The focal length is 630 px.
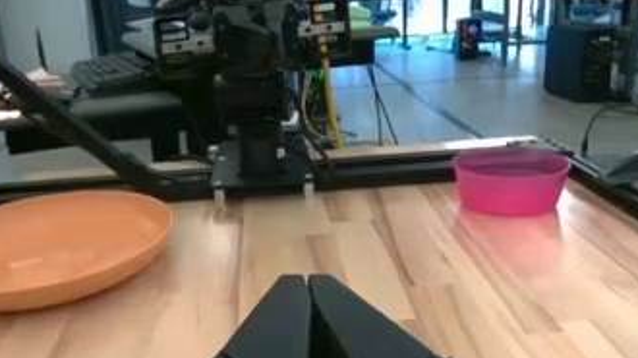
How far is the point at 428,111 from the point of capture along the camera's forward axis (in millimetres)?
4616

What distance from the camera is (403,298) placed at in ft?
1.661

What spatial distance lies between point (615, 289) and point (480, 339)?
13.6 centimetres

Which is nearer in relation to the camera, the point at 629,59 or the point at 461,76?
the point at 629,59

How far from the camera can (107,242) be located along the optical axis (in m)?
0.623

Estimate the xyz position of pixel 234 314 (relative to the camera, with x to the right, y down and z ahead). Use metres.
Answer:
(-0.067, 0.106, 0.487)

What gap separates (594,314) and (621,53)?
4.727 meters

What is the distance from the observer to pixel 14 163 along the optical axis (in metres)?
0.877

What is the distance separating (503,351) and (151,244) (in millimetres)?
302

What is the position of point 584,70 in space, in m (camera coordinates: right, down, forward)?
(1.885, -0.772, 4.726)

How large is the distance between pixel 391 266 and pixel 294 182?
8.47 inches

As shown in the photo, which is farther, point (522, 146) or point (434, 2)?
point (434, 2)

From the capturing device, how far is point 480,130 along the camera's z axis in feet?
13.174

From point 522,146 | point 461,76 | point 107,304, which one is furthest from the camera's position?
point 461,76

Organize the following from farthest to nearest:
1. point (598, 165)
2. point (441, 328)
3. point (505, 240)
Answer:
point (598, 165)
point (505, 240)
point (441, 328)

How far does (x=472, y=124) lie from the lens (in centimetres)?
418.7

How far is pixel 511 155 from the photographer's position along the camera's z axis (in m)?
0.772

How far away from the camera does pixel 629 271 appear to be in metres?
0.540

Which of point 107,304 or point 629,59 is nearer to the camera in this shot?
point 107,304

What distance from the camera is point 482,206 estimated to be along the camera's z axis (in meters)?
0.677

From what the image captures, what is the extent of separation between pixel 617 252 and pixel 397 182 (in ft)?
0.902

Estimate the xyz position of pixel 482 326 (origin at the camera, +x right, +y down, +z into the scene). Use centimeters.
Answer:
(11.6, 10.6, 46.5)

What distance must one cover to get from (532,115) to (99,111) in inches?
148.87
